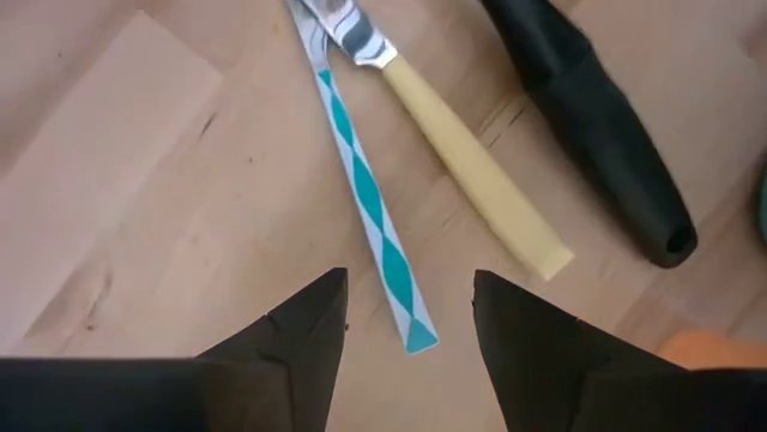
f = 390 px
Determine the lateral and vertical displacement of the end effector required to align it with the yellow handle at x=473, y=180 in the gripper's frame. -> right: 1.1 in, then up: 0.6 in
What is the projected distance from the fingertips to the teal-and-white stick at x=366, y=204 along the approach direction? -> roughly 2.0 in
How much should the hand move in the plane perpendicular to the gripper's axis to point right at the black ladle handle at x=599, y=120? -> right: 2.9 in, then up: 1.5 in
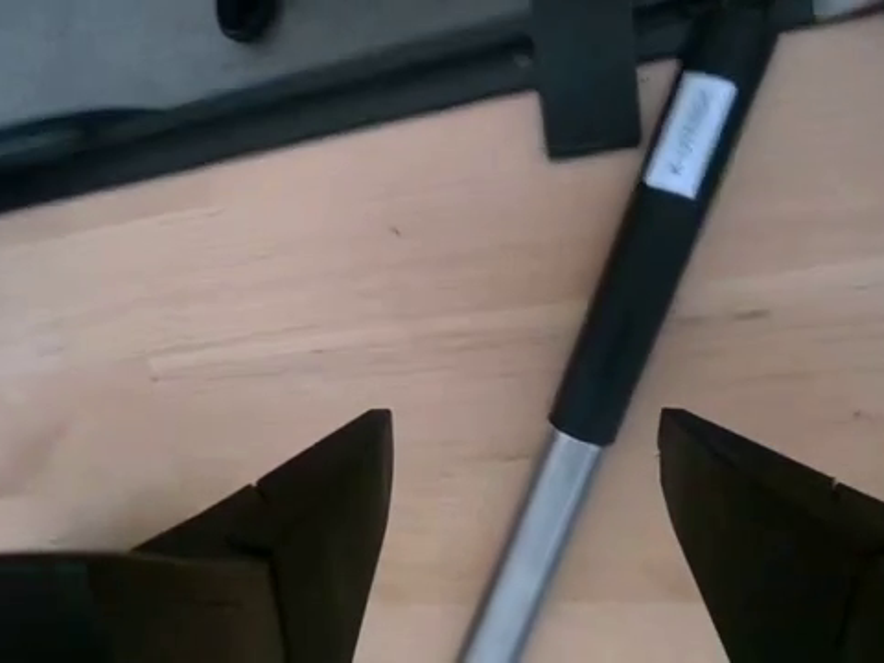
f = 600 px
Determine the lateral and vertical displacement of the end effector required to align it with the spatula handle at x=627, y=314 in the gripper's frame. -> right: 1.2 in, then up: 0.3 in
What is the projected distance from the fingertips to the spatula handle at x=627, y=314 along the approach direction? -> roughly 2.0 in
